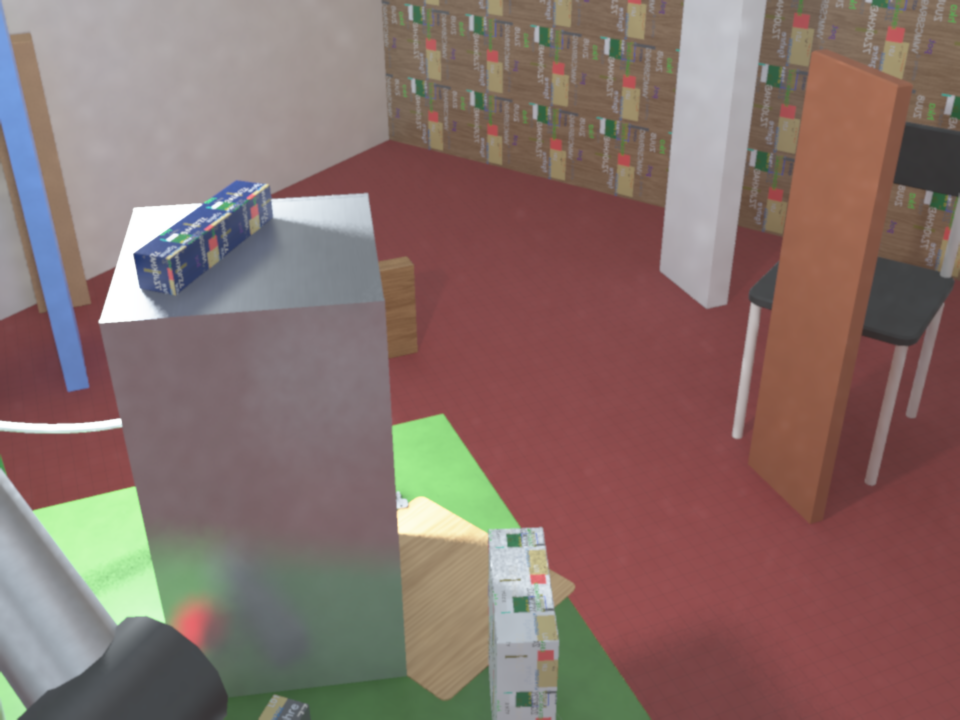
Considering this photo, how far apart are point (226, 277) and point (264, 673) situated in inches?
18.70

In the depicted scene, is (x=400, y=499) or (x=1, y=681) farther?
(x=400, y=499)

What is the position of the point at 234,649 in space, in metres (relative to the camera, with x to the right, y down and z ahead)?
(-0.275, 0.324, 1.203)

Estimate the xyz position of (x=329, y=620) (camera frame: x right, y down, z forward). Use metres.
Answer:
(-0.168, 0.291, 1.201)

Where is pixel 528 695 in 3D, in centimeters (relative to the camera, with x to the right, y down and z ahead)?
(4.8, 33.4, 107.0)

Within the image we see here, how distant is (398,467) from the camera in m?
1.61

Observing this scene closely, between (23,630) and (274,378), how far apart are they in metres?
0.45

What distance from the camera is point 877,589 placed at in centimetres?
253.9

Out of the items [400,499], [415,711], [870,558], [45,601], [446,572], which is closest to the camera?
[45,601]

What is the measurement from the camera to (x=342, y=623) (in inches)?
47.50

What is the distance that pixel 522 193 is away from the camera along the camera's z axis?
458.0 cm

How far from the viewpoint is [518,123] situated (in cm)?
467.9

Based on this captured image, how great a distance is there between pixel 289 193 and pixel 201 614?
360.3 cm

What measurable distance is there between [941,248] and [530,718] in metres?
3.29

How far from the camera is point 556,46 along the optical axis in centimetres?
440.3

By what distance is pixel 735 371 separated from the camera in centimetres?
336.2

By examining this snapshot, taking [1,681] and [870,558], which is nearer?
[1,681]

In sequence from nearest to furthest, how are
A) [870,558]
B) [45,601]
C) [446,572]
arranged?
[45,601]
[446,572]
[870,558]

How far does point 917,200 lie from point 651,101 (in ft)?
3.55

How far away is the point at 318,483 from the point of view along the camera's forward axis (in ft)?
3.61

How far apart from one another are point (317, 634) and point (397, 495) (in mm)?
363

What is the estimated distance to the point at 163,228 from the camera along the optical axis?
114.4cm

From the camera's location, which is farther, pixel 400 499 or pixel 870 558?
pixel 870 558
